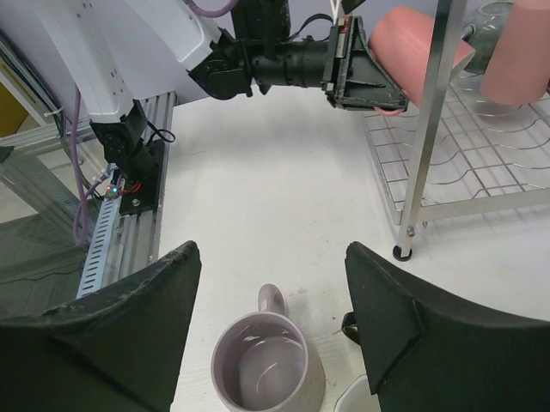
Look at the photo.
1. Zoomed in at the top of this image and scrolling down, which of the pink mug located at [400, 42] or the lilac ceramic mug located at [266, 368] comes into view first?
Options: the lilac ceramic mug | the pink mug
the pink mug
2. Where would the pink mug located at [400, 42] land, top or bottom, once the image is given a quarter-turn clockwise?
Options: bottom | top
bottom
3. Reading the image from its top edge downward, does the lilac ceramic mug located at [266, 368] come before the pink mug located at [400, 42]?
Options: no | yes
no
